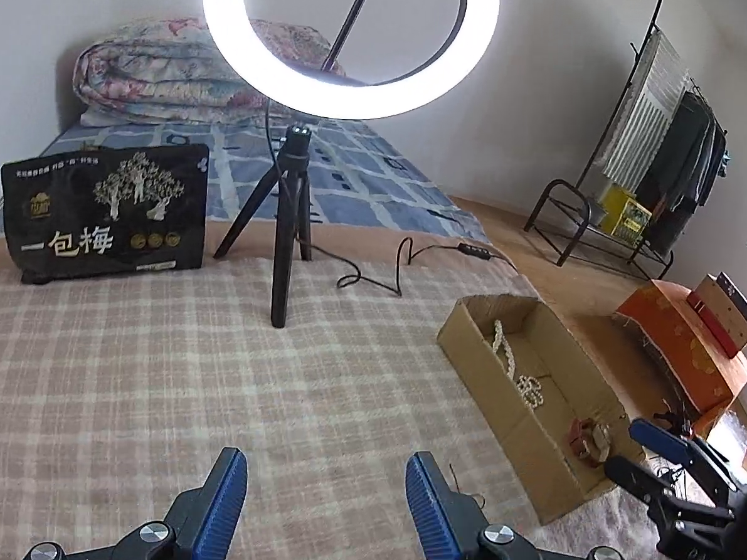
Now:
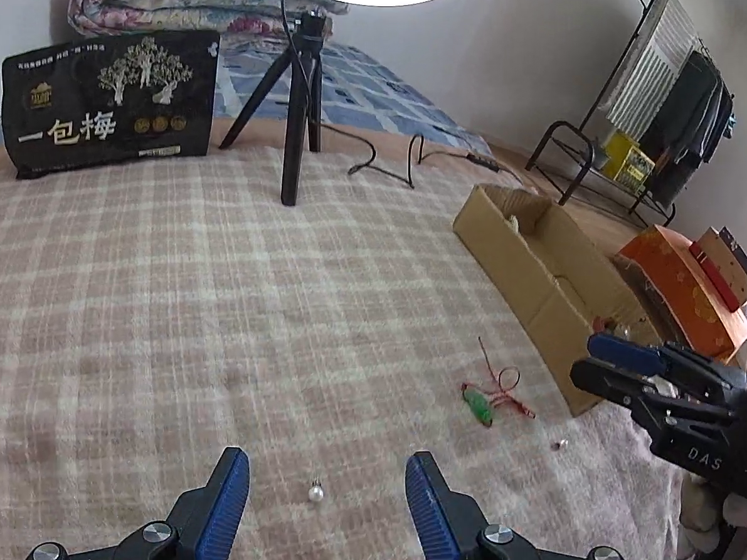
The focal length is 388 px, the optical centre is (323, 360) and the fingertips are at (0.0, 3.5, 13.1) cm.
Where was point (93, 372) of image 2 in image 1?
[103, 502]
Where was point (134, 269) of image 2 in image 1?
[134, 403]
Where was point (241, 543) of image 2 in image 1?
out of view
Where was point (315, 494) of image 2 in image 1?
out of view
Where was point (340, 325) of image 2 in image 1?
[320, 461]
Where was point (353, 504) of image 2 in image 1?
out of view
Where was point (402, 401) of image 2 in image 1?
[372, 532]
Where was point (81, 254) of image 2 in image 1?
[85, 382]
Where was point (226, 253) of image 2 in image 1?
[217, 387]
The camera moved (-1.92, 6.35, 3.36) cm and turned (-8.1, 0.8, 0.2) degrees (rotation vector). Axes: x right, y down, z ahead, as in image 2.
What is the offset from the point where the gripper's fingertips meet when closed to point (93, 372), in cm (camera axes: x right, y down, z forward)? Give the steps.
Match in image 1: (103, 502)
Lens distortion: too large to triangulate
Estimated depth ≈ 21.2 cm
Right of the camera ≈ -14.4 cm
Down from the camera ≈ 0.7 cm
Offset = (right, down, depth) - fingertips = (-14.4, 0.7, 21.2) - (0.0, 3.5, 13.1) = (-14.4, -2.8, 8.1) cm
Between the fingers? no
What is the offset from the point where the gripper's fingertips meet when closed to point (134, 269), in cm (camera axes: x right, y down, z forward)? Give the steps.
Match in image 1: (134, 403)
Lens distortion: too large to triangulate
Estimated depth ≈ 26.4 cm
Right of the camera ≈ -14.4 cm
Down from the camera ≈ -6.9 cm
Offset = (right, down, depth) - fingertips = (-14.4, -6.9, 26.4) - (0.0, 3.5, 13.1) = (-14.4, -10.4, 13.3) cm
Between the fingers? no
